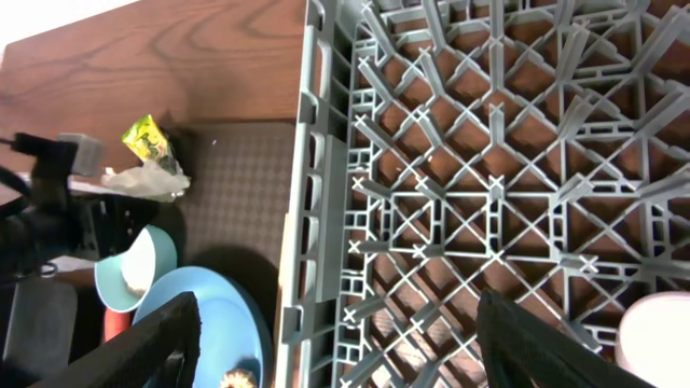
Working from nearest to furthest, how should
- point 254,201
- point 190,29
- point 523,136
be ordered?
point 523,136
point 254,201
point 190,29

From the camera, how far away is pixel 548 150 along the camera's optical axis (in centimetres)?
30.1

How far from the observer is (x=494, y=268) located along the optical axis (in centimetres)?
31.2

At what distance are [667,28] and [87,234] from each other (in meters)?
0.507

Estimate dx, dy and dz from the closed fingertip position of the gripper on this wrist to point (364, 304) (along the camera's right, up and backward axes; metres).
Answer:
(0.020, -0.062, -0.208)

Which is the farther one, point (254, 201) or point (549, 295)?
point (254, 201)

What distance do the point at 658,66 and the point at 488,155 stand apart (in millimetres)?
145

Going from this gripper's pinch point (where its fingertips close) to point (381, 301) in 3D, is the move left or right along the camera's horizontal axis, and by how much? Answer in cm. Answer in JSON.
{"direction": "right", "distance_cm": 3.8}

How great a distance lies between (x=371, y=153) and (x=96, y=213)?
0.286 metres

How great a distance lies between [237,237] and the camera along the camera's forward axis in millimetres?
441

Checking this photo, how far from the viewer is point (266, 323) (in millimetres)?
400

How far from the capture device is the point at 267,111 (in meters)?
0.453

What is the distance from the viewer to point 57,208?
34.5 centimetres

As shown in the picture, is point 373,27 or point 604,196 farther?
point 373,27

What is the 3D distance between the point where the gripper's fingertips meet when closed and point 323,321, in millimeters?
265

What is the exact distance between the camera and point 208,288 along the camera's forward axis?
1.380 ft

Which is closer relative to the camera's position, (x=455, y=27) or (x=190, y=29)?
(x=455, y=27)

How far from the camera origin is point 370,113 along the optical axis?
385 mm

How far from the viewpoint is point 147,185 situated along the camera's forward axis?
46.7 centimetres

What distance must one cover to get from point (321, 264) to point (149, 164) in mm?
314

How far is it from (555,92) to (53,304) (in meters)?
0.699

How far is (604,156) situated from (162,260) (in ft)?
1.586

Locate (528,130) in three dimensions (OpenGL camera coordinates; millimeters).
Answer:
(171, 56, -319)

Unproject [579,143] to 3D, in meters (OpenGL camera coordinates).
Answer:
(0.202, 0.041, -0.295)

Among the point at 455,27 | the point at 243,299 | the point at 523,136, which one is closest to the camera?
the point at 523,136

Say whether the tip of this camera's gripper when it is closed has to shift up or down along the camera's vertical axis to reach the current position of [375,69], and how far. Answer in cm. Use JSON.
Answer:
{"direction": "up", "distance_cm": 14.5}

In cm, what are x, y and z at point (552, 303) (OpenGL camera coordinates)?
(17.5, -9.2, -28.8)
